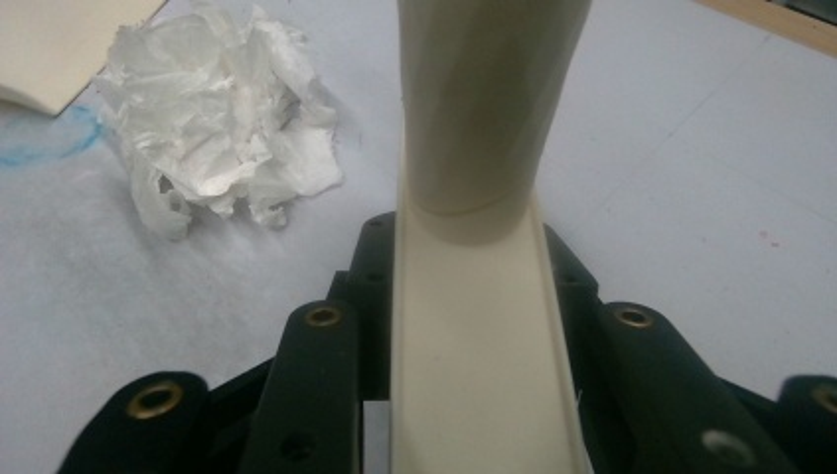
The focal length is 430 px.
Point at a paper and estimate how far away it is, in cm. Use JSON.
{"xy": [222, 119], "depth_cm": 17.5}
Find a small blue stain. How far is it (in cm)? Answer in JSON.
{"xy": [38, 137], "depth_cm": 21.2}
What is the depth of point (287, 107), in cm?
22.2
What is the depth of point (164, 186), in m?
0.164
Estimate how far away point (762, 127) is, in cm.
23.6
